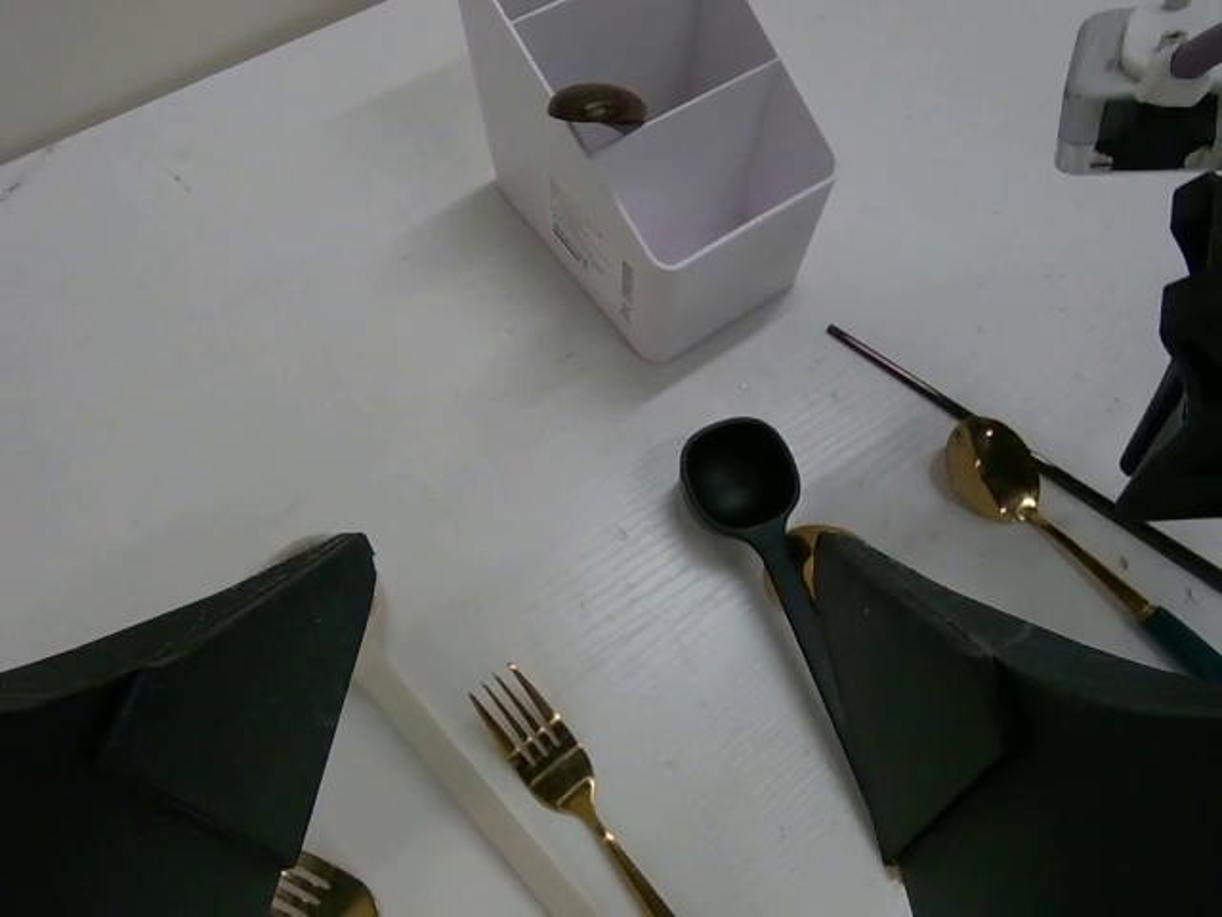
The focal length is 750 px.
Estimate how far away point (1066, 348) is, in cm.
34.7
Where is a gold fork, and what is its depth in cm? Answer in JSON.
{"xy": [548, 759], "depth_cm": 26.8}
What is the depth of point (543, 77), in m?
0.27
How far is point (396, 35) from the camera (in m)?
0.43
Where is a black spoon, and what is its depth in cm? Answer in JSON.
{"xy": [587, 104], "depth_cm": 24.5}
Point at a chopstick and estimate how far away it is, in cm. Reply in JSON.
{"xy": [1190, 562], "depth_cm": 30.5}
